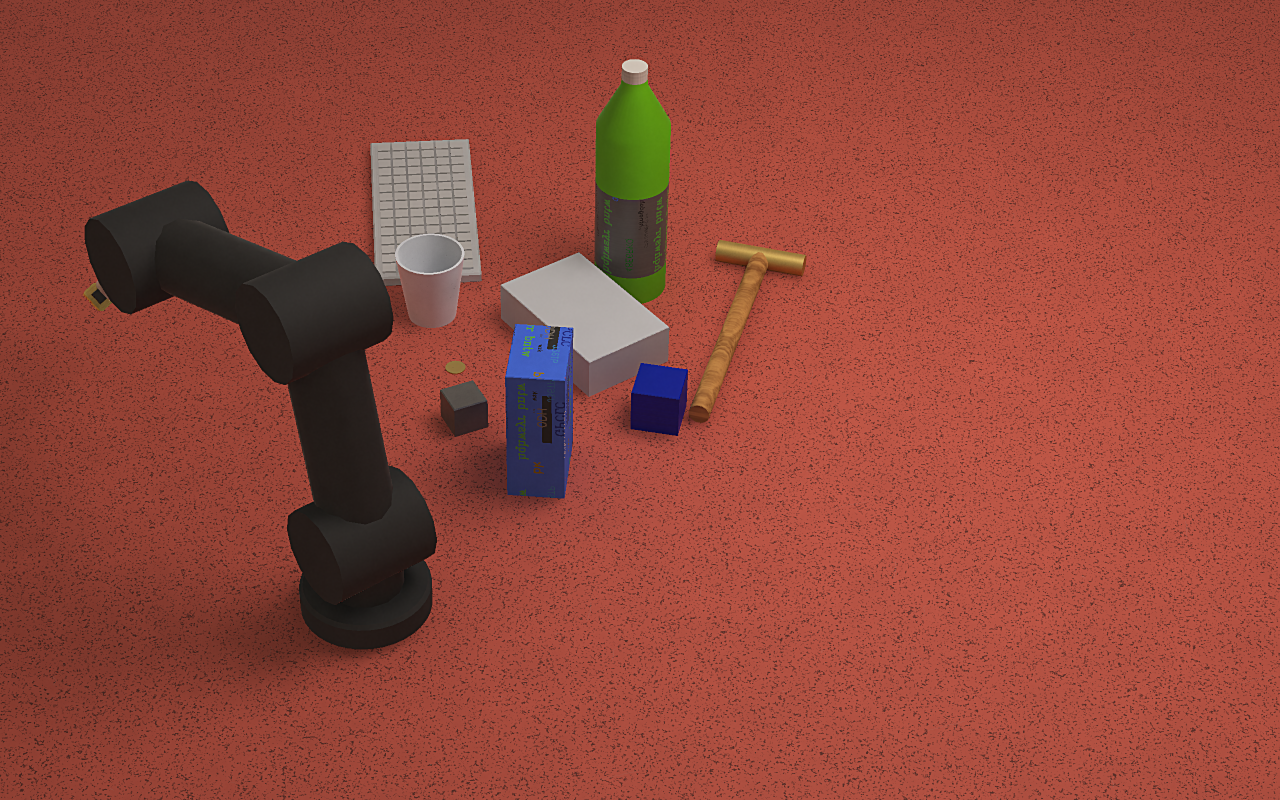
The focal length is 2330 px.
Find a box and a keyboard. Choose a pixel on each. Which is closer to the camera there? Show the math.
Box: pixel (539, 410), depth ≈ 248.4 cm
Keyboard: pixel (423, 200), depth ≈ 297.3 cm
Depths: 248.4 < 297.3
Closer to the camera: box
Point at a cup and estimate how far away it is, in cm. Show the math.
Position in the image: (430, 278)
Opposite edges: (429, 234), (429, 327)
Span in the image = 327 - 234 = 93 px
Real span ≈ 11.2 cm
Distance = focal length * real span / span in the image = 2330 * 11.2 / 93 = 280.6 cm
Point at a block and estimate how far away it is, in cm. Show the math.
Position in the image: (659, 399)
Opposite edges: (654, 432), (663, 366)
Span in the image = sqrt((663 - 654)^2 + (432 - 366)^2) = 67 px
Real span ≈ 7.6 cm
Distance = focal length * real span / span in the image = 2330 * 7.6 / 67 = 264.3 cm
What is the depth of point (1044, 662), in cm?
238.7
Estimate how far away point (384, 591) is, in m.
2.372
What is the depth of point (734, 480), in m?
2.593
